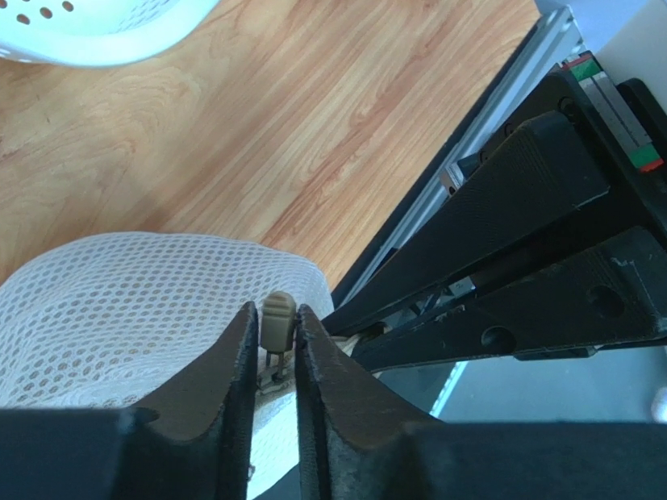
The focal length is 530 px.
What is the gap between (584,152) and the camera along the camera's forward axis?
12.0 cm

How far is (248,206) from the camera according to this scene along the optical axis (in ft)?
1.090

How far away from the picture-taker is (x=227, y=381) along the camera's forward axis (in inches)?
3.47

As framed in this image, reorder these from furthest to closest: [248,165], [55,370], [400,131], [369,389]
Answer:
[400,131] > [248,165] > [55,370] > [369,389]

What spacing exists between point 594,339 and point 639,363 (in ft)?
2.227

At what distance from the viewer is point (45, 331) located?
0.190m

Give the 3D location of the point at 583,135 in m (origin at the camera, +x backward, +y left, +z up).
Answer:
(-0.124, -0.056, 0.026)

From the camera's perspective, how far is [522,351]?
142 millimetres

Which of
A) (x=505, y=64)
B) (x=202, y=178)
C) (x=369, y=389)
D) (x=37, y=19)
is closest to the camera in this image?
(x=369, y=389)

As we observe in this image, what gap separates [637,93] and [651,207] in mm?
27

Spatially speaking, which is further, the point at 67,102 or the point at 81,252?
the point at 67,102

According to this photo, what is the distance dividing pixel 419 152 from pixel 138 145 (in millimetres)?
240

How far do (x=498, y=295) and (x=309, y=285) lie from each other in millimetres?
117

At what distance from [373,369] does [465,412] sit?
0.336m

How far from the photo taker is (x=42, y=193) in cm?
25.1

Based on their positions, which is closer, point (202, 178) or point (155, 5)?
point (155, 5)

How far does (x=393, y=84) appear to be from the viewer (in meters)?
0.422

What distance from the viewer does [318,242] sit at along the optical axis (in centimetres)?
37.0

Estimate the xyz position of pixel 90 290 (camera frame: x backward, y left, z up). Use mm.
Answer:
(-202, 98, -16)

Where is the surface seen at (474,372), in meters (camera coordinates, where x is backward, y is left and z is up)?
(-0.480, -0.124, -0.109)

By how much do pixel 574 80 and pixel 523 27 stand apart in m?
0.487

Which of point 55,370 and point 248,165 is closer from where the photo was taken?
point 55,370

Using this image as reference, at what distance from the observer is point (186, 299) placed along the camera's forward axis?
215 millimetres
